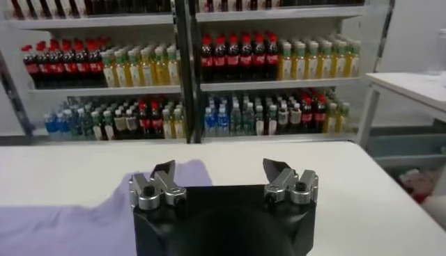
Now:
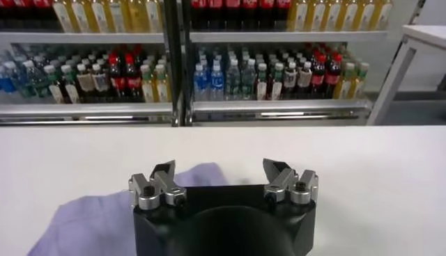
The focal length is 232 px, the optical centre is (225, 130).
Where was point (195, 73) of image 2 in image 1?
[205, 114]
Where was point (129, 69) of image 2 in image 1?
[154, 113]
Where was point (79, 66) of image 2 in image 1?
[116, 111]
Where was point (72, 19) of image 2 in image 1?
[115, 78]
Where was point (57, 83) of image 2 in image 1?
[99, 125]
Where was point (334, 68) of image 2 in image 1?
[320, 107]
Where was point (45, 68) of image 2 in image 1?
[92, 113]
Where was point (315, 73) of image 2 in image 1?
[304, 112]
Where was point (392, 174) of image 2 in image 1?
[294, 165]
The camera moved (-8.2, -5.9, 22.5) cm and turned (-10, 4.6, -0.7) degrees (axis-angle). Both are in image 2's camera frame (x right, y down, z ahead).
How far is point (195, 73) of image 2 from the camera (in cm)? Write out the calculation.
Same point in image 1: (205, 114)
Lens distortion: small
Corrected for the turn = (205, 114) rotated by (10, -4.6, 0.7) degrees = (186, 72)
Shift in x = 186 − 195 = -9 px, too small to triangulate
Estimated depth ≈ 108.7 cm
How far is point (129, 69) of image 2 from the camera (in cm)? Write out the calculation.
Same point in image 1: (154, 113)
Lens distortion: small
Corrected for the turn = (154, 113) rotated by (10, -4.6, 0.7) degrees = (131, 69)
Shift in x = 131 − 129 = 2 px, too small to triangulate
Estimated depth ≈ 106.0 cm
